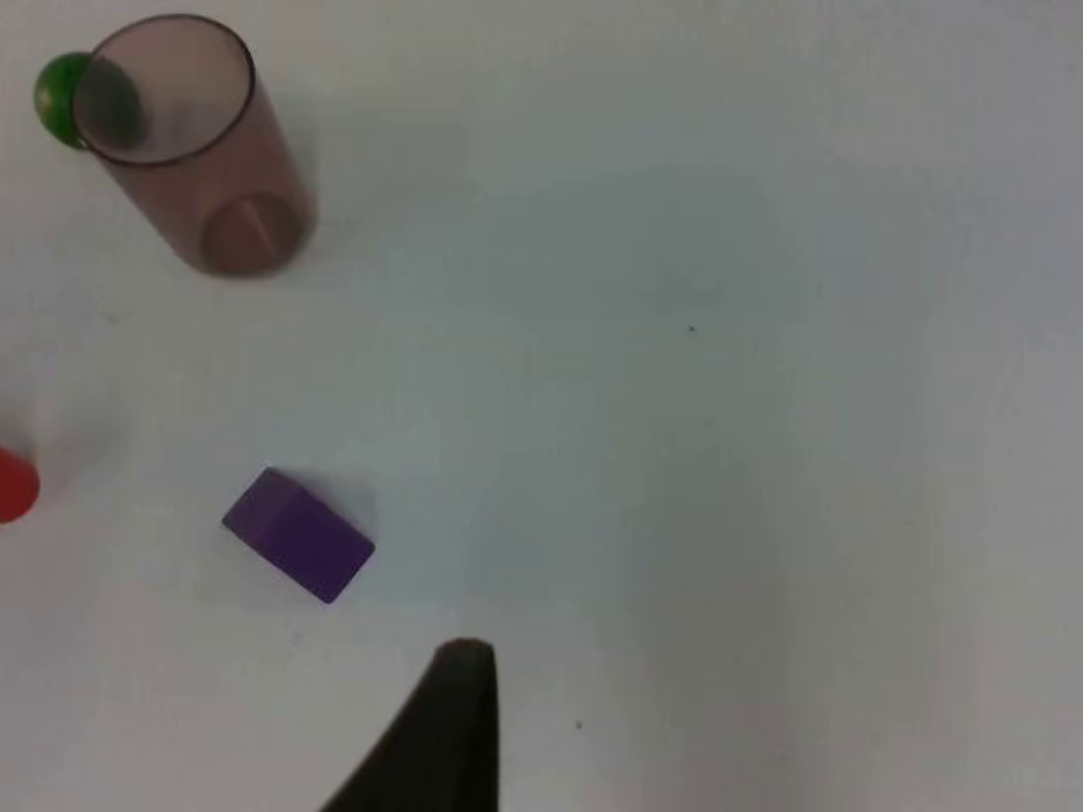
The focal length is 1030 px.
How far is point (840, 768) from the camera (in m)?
0.37
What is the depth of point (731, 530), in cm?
40.2
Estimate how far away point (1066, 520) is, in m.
0.40
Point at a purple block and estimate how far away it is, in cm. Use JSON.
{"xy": [300, 535], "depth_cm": 38.4}
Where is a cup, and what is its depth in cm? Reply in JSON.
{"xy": [195, 153], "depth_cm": 36.5}
